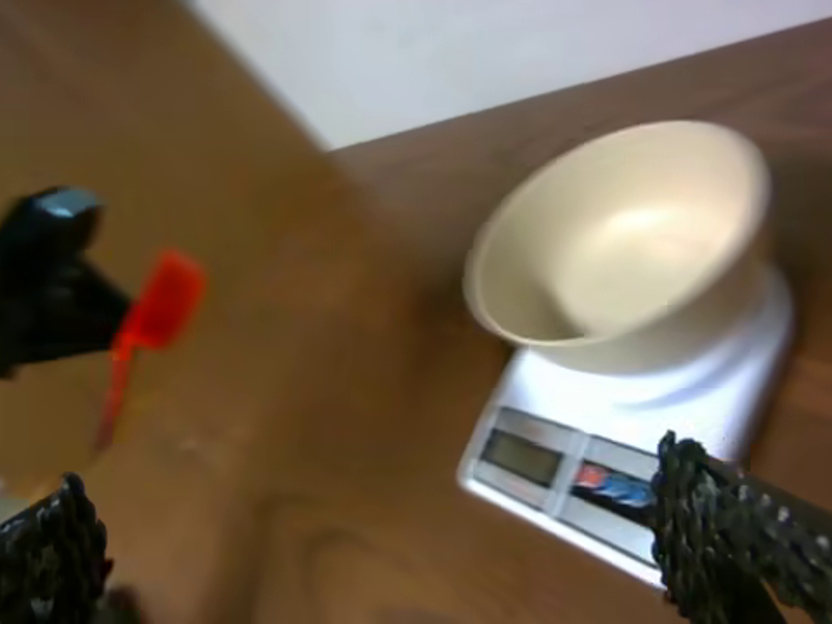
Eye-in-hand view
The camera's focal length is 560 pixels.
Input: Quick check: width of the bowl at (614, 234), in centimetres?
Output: roughly 16.6 cm
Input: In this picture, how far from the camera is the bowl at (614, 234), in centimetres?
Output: roughly 39.0 cm
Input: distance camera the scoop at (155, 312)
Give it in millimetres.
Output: roughly 325 mm
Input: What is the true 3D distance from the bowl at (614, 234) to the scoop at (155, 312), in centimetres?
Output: roughly 30.8 cm
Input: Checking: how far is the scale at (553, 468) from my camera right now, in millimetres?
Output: roughly 346 mm
